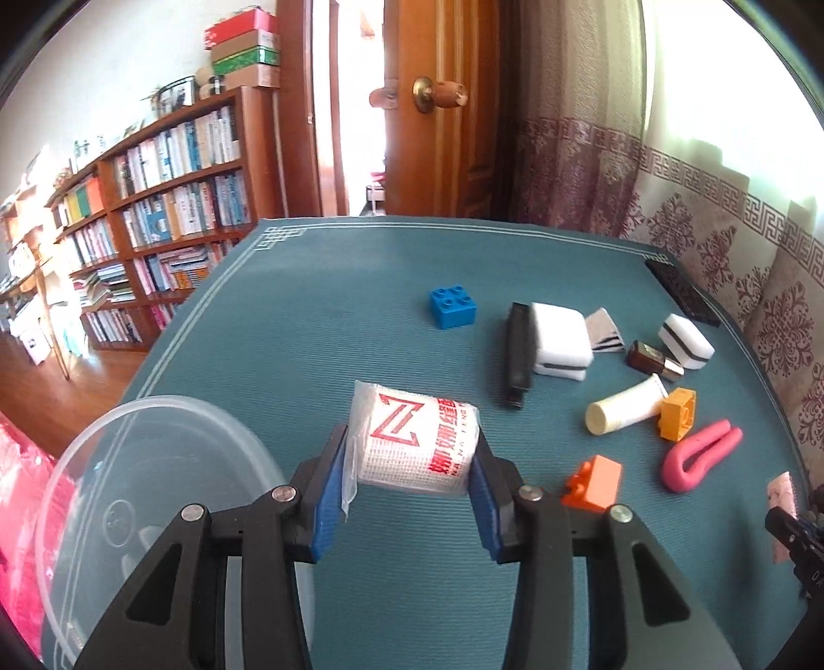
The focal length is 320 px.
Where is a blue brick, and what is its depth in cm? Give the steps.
Location: (453, 308)
Opposite edges: (431, 310), (473, 302)
Apparent size = √((473 - 431)² + (310 - 302)²) = 43 px
Actual size ≈ 3.6 cm
Depth = focal length × actual size / apparent size = 320 × 3.6 / 43 = 26.8 cm
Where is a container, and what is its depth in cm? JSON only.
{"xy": [158, 454], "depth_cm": 16.3}
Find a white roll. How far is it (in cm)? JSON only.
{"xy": [639, 403], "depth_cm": 18.4}
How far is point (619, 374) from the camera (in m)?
0.228
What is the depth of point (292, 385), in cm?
22.3
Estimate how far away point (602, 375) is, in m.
0.227
